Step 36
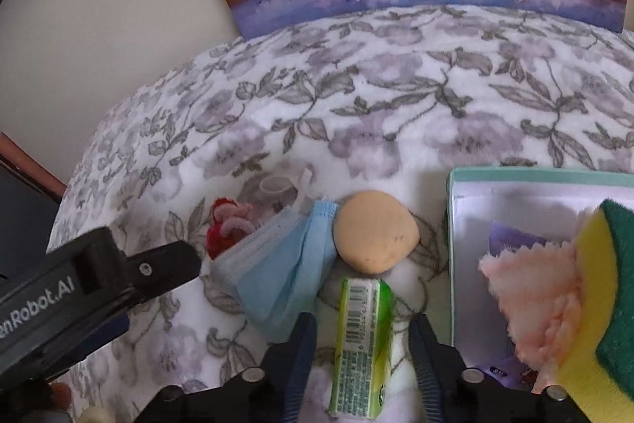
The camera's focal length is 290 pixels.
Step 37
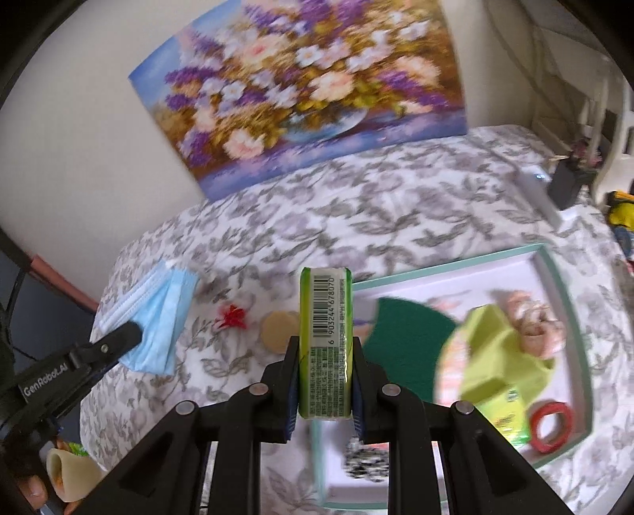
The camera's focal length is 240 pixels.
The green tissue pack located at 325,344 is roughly 0.021 meters across.
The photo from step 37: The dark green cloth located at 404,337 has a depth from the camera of 0.172 meters.
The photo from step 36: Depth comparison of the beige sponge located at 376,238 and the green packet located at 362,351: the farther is the beige sponge.
